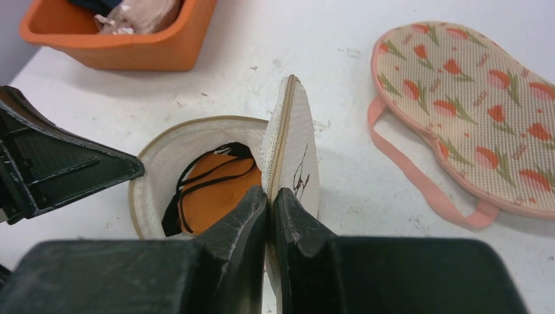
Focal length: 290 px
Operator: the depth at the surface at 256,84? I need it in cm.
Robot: 45.3 cm.
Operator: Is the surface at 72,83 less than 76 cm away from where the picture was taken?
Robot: Yes.
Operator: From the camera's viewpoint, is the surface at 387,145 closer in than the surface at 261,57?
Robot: Yes.
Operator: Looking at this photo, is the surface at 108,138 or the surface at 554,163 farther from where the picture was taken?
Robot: The surface at 108,138.
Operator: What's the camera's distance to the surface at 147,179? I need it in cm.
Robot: 25.4 cm.
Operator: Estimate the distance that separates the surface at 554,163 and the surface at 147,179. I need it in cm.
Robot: 41.4 cm.
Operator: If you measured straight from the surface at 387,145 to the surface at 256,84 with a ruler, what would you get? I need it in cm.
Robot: 21.9 cm.
